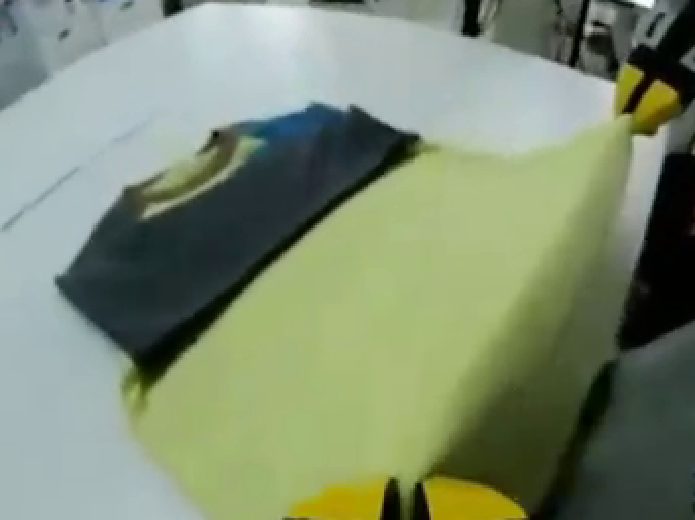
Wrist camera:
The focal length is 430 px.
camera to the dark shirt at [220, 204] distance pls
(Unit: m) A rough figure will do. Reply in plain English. The camera sees the dark shirt at [220, 204] at a depth of 0.35 m.
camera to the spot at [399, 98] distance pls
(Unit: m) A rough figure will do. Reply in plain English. The camera sees the spot at [399, 98] at a depth of 0.49 m.
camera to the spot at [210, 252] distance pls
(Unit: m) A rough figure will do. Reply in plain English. The camera sees the spot at [210, 252] at a depth of 0.31 m.
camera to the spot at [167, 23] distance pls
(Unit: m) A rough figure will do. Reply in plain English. The camera sees the spot at [167, 23] at a depth of 0.92 m.
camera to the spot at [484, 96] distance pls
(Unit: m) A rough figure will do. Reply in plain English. The camera sees the spot at [484, 96] at a depth of 0.49 m.
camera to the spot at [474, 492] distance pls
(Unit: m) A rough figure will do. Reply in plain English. The camera sees the spot at [474, 492] at a depth of 0.09 m.
